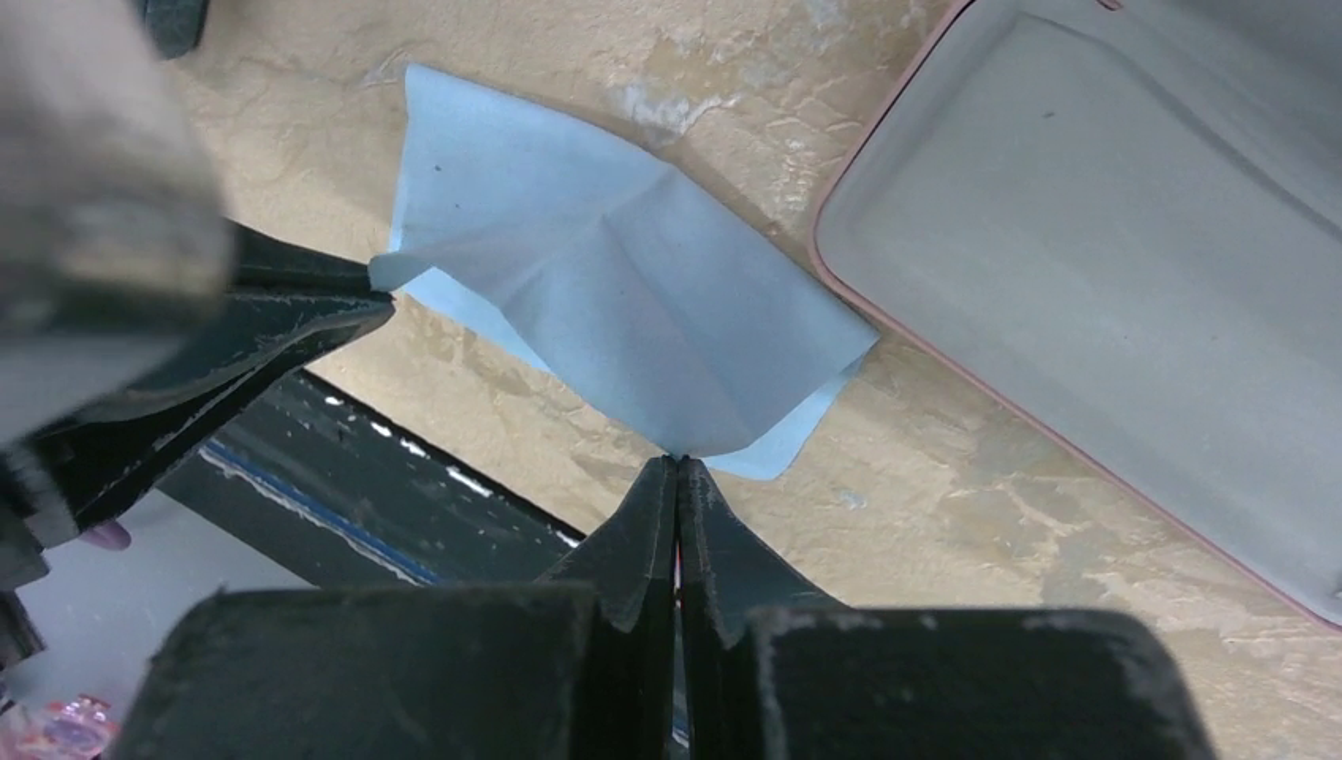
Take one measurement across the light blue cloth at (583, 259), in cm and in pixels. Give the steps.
Real size ≈ 13.4 cm
Edges: (402, 158), (833, 400)
Size in pixels = sqrt((833 - 402)^2 + (400 - 158)^2) = 494 px
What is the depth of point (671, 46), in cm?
15.2
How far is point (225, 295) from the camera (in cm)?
11.5
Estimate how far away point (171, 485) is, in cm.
30.1
